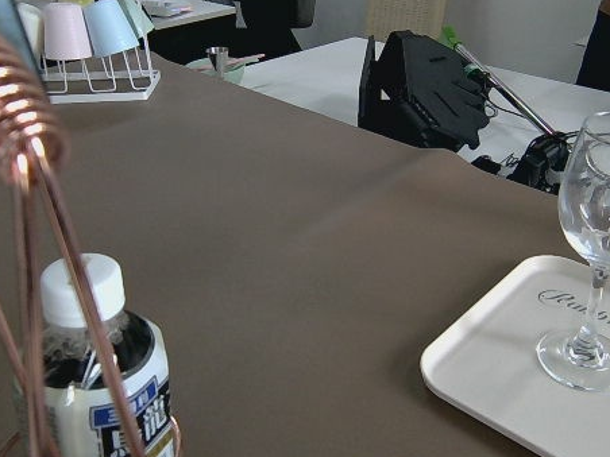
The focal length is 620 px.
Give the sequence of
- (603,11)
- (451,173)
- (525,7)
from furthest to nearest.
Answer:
(525,7) → (603,11) → (451,173)

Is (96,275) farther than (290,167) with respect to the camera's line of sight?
No

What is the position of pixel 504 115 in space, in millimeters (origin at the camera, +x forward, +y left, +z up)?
(1210, -394, 224)

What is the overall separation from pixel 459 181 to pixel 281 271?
0.912ft

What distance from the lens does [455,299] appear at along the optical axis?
565mm

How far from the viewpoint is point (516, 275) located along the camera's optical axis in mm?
574

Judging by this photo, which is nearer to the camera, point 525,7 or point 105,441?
point 105,441

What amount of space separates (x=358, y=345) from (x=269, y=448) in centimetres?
12.0

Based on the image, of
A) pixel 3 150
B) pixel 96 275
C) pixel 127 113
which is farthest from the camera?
pixel 127 113

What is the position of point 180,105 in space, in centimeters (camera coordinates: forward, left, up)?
(103.5, 20.7, 20.4)

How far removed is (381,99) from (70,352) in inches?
32.48

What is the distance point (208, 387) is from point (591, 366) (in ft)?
0.962

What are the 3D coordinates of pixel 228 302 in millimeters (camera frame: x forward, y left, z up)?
(578, 69, -67)

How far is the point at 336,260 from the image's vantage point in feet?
2.055

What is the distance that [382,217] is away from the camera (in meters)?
0.695

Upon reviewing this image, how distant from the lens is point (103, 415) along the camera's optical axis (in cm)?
25.9

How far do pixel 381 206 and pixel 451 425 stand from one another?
1.039ft

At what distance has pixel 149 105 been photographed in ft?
3.416

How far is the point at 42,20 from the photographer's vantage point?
39.39 inches

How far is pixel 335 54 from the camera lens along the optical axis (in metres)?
1.634

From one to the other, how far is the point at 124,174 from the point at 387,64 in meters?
0.469

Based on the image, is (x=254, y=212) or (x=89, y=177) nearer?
(x=254, y=212)

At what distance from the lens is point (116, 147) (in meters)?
0.895
